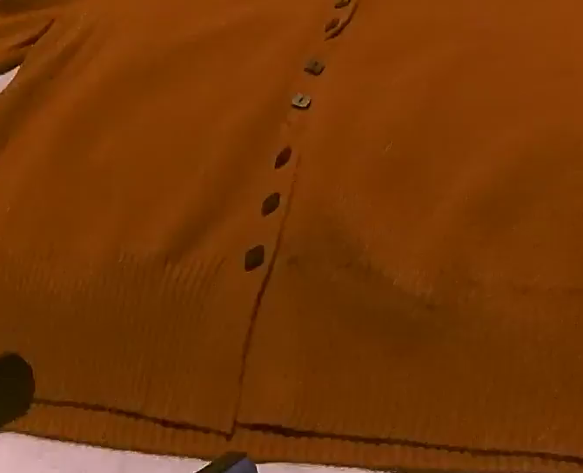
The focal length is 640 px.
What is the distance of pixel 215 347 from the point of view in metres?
0.255

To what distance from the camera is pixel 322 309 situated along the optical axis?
250mm

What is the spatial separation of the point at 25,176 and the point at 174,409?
0.594ft

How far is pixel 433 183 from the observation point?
10.73 inches

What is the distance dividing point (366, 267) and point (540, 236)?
0.071 m

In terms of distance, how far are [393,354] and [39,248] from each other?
0.187 meters

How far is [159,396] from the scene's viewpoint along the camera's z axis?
0.834ft

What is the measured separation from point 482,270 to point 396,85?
4.77 inches

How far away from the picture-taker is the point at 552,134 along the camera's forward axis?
27.8 centimetres

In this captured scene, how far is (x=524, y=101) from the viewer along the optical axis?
29.6cm

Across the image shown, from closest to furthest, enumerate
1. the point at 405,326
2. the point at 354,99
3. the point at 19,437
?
the point at 405,326
the point at 19,437
the point at 354,99

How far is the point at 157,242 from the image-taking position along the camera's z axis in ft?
0.947

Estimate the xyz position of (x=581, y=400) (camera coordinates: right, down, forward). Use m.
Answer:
(0.101, 0.058, 0.207)

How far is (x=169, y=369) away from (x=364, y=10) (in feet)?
0.787

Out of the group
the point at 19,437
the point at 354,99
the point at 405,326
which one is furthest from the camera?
the point at 354,99

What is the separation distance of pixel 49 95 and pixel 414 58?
0.236 m

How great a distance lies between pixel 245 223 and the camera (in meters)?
0.281

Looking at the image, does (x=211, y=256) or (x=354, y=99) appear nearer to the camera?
(x=211, y=256)

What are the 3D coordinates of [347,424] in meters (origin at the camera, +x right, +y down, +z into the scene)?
(0.019, 0.068, 0.230)

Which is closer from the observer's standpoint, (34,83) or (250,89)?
(250,89)

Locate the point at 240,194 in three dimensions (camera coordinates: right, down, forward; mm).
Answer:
(-23, -19, 294)

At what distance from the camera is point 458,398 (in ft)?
0.727

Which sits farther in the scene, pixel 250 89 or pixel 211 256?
pixel 250 89
